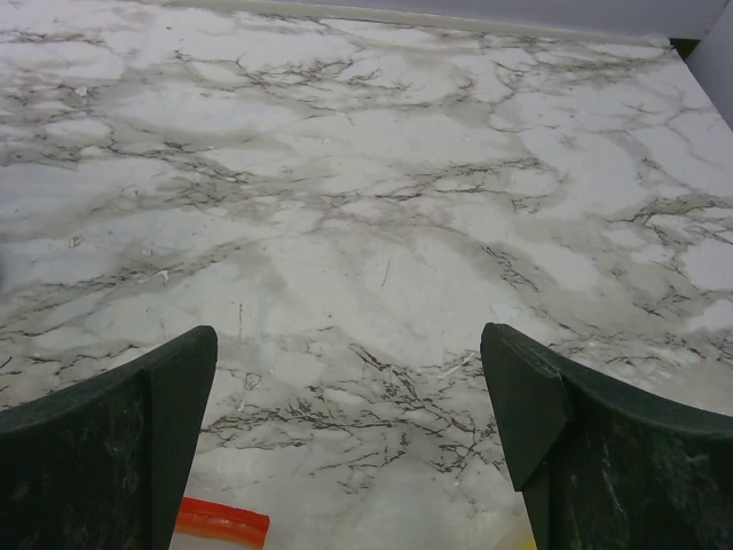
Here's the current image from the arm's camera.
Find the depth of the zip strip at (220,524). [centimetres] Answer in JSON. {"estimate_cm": 14.7}
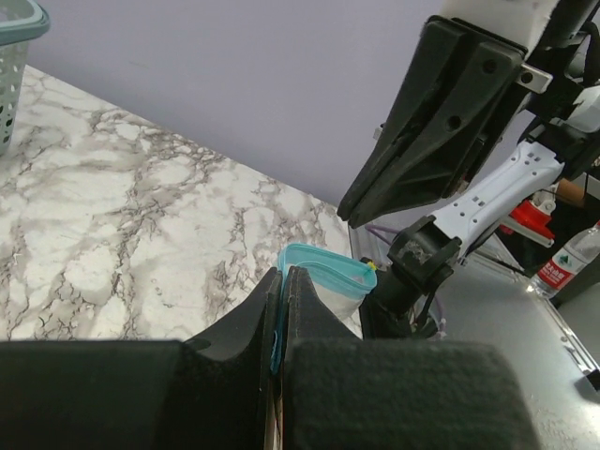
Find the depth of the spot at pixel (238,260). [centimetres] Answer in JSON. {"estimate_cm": 49.7}
